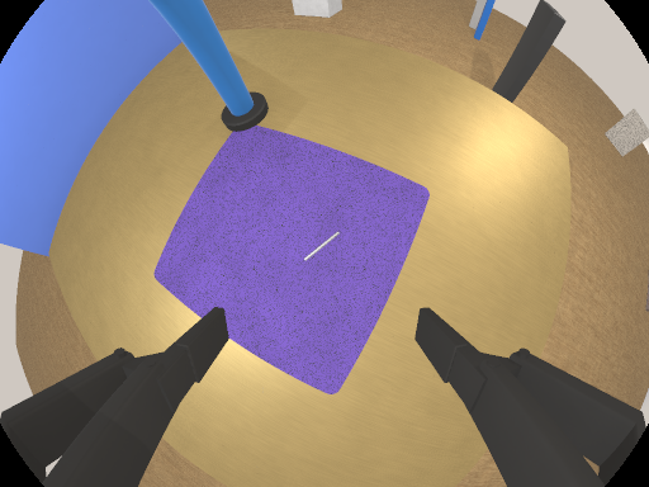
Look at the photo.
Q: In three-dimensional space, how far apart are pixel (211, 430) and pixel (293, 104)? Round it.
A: 59 centimetres
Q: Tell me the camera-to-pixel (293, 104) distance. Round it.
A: 37 centimetres
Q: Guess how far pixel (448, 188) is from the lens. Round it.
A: 31 centimetres
